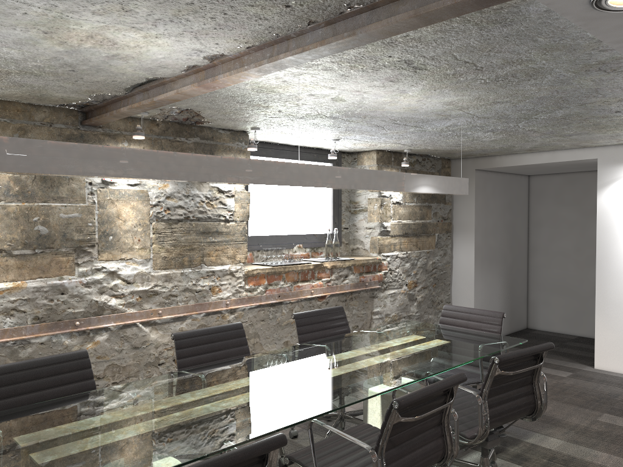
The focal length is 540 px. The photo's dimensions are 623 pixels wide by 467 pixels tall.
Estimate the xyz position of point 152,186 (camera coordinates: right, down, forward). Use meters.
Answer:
(-1.09, -0.32, 3.70)

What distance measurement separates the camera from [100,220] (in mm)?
3463

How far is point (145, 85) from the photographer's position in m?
2.77

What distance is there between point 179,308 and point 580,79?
286 centimetres

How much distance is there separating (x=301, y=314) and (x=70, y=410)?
1722 millimetres

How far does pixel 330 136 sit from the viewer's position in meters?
4.50

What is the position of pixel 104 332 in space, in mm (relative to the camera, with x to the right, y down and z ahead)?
(-1339, 641, 3499)

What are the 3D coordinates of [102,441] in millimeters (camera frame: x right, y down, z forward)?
(-720, 718, 1859)

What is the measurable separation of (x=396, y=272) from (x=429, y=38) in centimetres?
378

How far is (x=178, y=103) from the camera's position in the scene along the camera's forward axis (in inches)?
125

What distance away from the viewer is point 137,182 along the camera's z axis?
143 inches

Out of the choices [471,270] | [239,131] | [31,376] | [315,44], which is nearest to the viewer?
[315,44]

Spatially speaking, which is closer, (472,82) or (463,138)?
(472,82)

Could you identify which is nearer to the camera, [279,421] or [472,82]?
[279,421]

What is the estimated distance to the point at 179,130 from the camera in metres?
3.83

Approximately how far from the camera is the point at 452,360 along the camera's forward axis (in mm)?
2901

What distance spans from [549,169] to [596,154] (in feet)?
3.45

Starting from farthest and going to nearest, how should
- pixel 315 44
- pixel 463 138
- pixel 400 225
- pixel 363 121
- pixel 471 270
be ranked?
pixel 471 270
pixel 400 225
pixel 463 138
pixel 363 121
pixel 315 44

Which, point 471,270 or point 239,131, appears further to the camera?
point 471,270

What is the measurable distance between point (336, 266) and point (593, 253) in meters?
3.53

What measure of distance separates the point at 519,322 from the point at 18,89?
6.20 m

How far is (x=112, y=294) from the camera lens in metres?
3.52

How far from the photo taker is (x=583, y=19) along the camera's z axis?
1.45m
